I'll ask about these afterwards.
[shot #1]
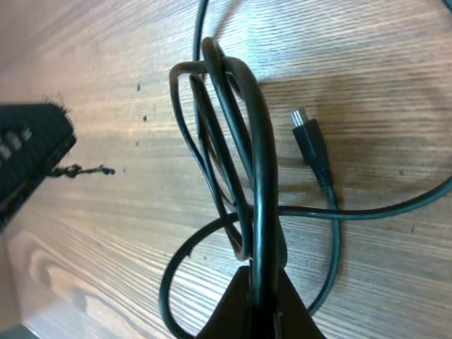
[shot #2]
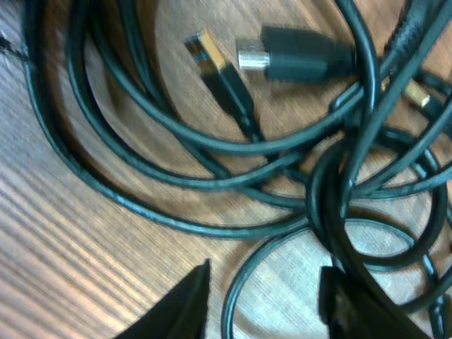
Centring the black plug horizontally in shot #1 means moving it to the left.
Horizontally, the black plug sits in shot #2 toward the right.
